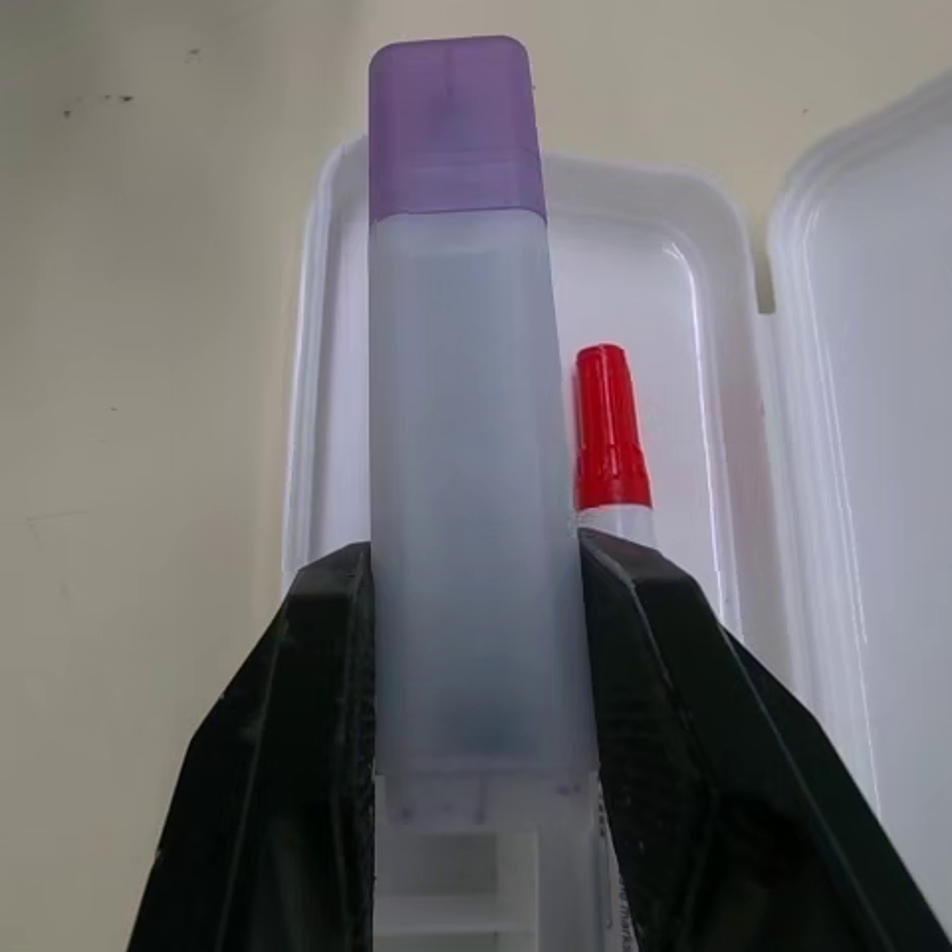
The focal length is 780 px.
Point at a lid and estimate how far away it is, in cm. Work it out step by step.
Location: (451, 100)
Opposite edges: (369, 130), (534, 126)
Size in pixels = √((534 − 369)² + (130 − 126)²) = 165 px
Actual size ≈ 2.3 cm
Distance from the camera = focal length × actual size ÷ size in pixels = 780 × 2.3 ÷ 165 = 10.9 cm
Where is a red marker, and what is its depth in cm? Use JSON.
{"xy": [613, 484], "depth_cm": 14.2}
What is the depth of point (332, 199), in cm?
16.1
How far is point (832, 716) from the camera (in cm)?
13.7
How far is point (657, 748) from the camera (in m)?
0.066
